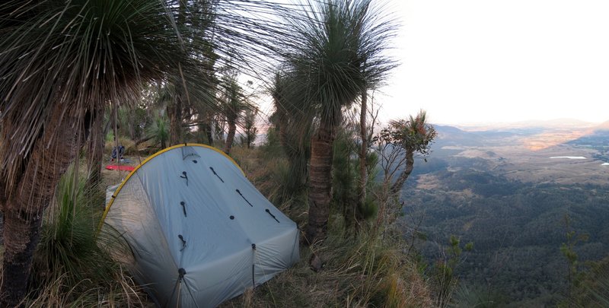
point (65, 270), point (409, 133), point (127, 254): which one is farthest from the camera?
point (409, 133)

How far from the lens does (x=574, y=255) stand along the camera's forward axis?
7027mm

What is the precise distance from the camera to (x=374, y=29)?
4.94 meters

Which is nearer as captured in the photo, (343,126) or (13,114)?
(13,114)

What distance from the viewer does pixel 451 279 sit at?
471cm

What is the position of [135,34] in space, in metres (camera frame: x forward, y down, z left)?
(1.28, -0.44, 0.62)

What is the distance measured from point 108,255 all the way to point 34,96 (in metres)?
2.37

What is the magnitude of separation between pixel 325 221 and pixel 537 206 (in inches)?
781

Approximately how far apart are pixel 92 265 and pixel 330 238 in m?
3.77

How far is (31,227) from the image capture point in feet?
5.47

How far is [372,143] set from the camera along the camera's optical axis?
6.49 m

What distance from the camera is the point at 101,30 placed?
46.5 inches

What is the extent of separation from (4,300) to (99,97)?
1.41m

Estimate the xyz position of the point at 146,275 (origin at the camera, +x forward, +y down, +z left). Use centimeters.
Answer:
(392, 137, 178)

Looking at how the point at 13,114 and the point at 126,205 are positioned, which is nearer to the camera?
the point at 13,114

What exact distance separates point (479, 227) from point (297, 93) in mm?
13236

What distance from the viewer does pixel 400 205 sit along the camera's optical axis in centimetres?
636

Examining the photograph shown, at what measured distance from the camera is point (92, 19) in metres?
1.15

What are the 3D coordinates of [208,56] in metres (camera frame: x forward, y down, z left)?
(1.47, -0.41, 0.41)

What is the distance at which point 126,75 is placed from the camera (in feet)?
4.66

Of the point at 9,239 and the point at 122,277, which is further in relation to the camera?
the point at 122,277

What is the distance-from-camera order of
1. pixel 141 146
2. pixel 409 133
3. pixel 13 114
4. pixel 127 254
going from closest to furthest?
pixel 13 114, pixel 127 254, pixel 409 133, pixel 141 146

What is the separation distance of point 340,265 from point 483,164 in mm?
34813
